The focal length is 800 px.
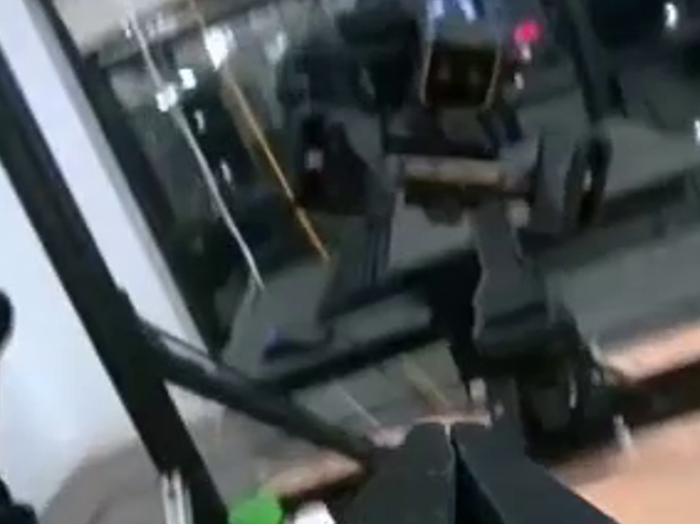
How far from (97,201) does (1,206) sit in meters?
0.40

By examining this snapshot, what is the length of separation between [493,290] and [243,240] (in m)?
3.20

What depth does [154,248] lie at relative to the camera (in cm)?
385.5

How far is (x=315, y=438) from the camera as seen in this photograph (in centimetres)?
77.9

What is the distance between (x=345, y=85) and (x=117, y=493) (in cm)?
330.2

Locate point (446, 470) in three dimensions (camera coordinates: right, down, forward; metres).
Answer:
(0.011, 0.023, 0.085)

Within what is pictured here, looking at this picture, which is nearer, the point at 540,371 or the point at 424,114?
the point at 424,114

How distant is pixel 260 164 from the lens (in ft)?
12.35

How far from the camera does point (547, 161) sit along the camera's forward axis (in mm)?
501

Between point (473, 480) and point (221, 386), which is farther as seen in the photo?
point (221, 386)

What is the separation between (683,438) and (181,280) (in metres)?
3.46

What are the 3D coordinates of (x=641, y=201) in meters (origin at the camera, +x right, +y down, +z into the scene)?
(0.389, -0.080, 1.058)

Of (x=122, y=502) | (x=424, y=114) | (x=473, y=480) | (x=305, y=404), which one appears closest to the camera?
(x=473, y=480)

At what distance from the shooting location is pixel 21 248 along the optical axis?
11.425ft

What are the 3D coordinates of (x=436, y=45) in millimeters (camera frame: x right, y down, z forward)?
(51, -124, 470)

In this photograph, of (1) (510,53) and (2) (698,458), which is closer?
(2) (698,458)

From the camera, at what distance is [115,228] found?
3.71 meters

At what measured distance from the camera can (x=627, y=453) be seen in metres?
0.70

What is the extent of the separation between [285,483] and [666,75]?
10.329 ft

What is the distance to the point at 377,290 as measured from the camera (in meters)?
1.25

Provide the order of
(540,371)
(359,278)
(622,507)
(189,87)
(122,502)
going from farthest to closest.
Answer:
(189,87), (122,502), (359,278), (540,371), (622,507)

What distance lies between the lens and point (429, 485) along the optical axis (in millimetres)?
81

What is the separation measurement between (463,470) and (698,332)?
85.7 cm
